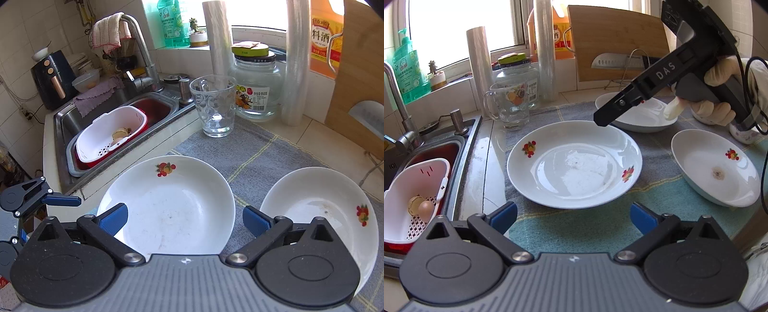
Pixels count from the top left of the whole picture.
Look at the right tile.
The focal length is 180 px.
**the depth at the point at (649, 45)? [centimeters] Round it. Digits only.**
45

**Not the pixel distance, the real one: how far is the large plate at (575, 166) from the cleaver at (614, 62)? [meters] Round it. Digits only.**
0.36

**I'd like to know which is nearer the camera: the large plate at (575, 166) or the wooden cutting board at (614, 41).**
large plate

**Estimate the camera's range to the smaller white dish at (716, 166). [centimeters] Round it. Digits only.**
24

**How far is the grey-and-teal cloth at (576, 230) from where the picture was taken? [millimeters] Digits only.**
180

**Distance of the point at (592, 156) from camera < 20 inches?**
yep

